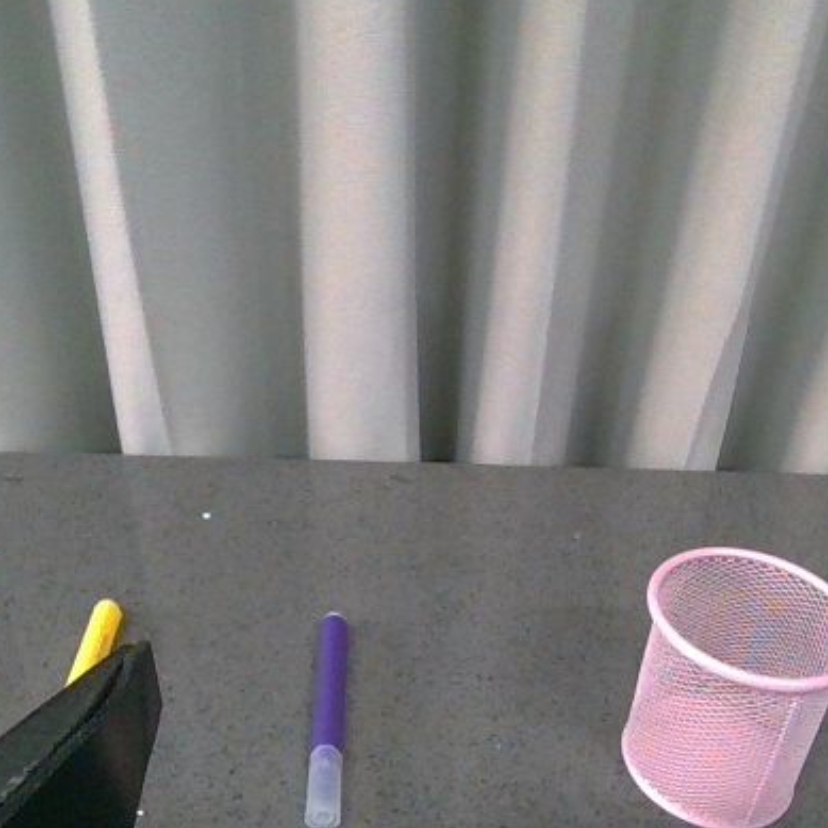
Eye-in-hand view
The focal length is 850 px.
Along the hand's own axes, what displacement gets it to the pink cup? (in mm)
116 mm to the right, then 152 mm down, then 163 mm forward
Project the fingertip-to-purple pen vector onto the approach axis: how long is it? (in mm)
248 mm
Which way is the purple pen from the fingertips, left or right, and how far? (in mm)
52 mm to the left
how far is the purple pen off the gripper line vertically in the hand cam
(in mm)
232 mm down
